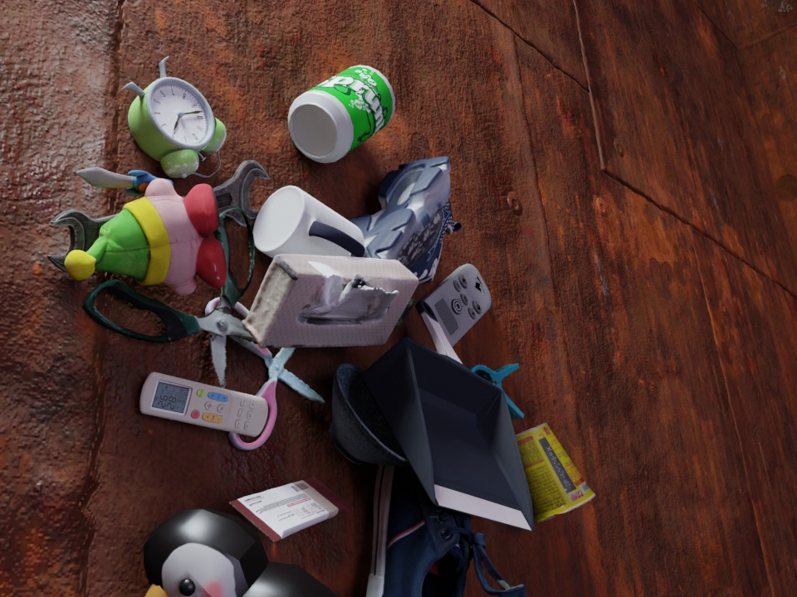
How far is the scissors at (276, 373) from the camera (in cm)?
78.5
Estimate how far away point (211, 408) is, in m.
0.700
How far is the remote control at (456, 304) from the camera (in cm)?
105.3
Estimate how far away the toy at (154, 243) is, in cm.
67.2
